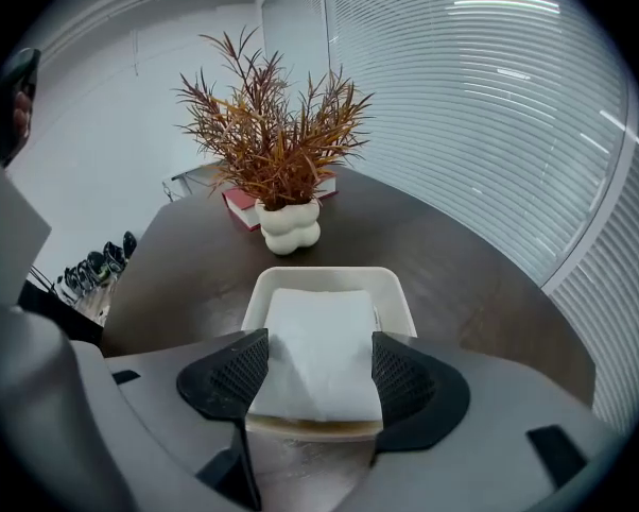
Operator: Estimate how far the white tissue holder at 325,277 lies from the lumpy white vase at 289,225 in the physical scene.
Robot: About 112 mm.
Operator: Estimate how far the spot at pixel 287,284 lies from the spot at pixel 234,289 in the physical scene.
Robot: About 116 mm.
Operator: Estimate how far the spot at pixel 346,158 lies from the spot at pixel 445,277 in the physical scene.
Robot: About 788 mm.
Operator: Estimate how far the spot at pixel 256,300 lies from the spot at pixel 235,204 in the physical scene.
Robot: About 287 mm.
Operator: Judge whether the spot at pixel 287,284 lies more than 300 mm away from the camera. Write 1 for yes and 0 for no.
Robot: 0
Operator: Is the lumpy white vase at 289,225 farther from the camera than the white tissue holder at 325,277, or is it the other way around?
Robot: The lumpy white vase.
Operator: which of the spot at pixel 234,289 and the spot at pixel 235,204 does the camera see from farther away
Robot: The spot at pixel 235,204.
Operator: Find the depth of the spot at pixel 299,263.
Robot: About 263 mm.
